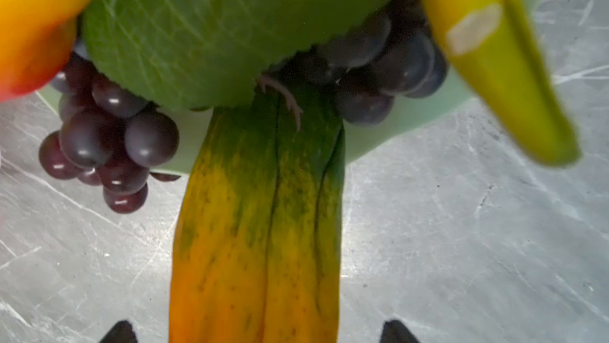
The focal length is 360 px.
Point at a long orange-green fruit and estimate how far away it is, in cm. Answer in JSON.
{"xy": [251, 296], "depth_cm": 8.1}
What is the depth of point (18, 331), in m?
0.254
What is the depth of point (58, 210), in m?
0.225
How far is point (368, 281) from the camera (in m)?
0.214
